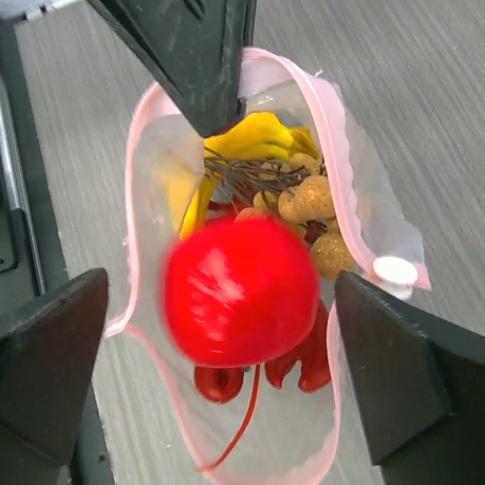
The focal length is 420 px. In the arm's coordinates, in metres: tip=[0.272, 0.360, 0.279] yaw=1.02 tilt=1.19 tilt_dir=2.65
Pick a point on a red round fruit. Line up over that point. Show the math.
Red round fruit: pixel (241, 283)
Spot straight below the gripper: (232, 296)
Error right in the image ≈ 0.004 m
Error up in the image ≈ 0.005 m
Image right, in the arm's axes = (cos(yaw), sin(yaw)) = (cos(1.02), sin(1.02)) = (0.523, 0.852)
Image up, in the arm's axes = (-sin(yaw), cos(yaw)) = (-0.852, 0.523)
Move = error right × image right + error up × image up = 0.004 × (0.523, 0.852) + 0.005 × (-0.852, 0.523) = (-0.002, 0.006) m
Target = tip + move = (0.272, 0.360) + (-0.002, 0.006) = (0.270, 0.366) m
Length of the move = √((-0.002)² + 0.006²) = 0.006 m
Already lined up (within 0.02 m)? 0.006 < 0.02, so yes
